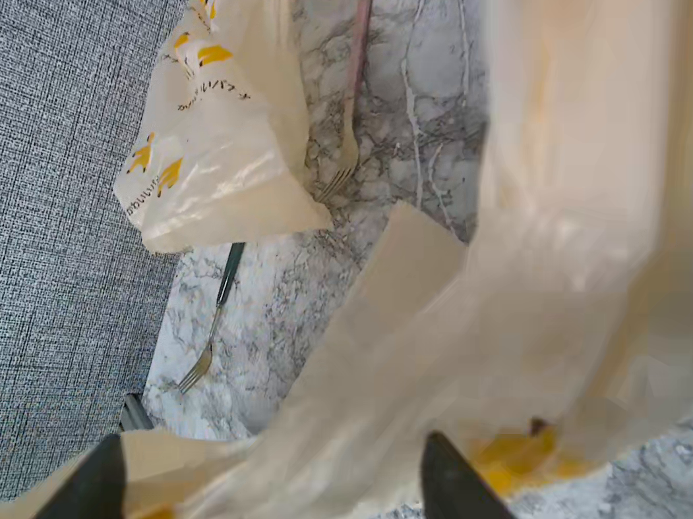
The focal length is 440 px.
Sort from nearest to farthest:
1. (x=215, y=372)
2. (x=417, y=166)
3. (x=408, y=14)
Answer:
(x=417, y=166)
(x=408, y=14)
(x=215, y=372)

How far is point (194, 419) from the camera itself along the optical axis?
0.538 m

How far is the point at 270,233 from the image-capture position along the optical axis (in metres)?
0.418

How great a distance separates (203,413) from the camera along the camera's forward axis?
52.6 centimetres

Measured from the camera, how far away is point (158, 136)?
46.7 cm

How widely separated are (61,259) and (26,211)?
3.28 inches

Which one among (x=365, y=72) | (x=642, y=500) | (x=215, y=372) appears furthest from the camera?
(x=215, y=372)

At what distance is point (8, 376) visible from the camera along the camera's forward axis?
58.8 centimetres

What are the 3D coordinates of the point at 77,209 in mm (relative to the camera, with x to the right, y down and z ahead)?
(-403, -69, 601)

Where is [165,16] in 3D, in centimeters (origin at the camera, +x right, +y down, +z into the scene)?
(-28.5, -35.7, 62.6)

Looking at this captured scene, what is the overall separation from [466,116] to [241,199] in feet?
0.626

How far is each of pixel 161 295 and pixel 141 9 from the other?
0.429 metres

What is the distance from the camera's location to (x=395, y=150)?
1.245ft

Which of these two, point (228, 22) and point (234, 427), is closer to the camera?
point (228, 22)

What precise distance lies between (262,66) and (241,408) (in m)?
0.328

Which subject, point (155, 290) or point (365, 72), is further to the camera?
point (155, 290)

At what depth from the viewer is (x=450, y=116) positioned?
344 millimetres

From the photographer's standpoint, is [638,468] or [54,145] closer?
[638,468]

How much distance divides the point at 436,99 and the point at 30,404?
0.684 metres

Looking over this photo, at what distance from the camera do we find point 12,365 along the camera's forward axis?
589 mm

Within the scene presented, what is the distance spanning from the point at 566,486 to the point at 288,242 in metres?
0.294

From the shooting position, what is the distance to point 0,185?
0.529 meters

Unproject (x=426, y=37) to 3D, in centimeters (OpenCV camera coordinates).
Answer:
(6.5, -17.6, 37.3)
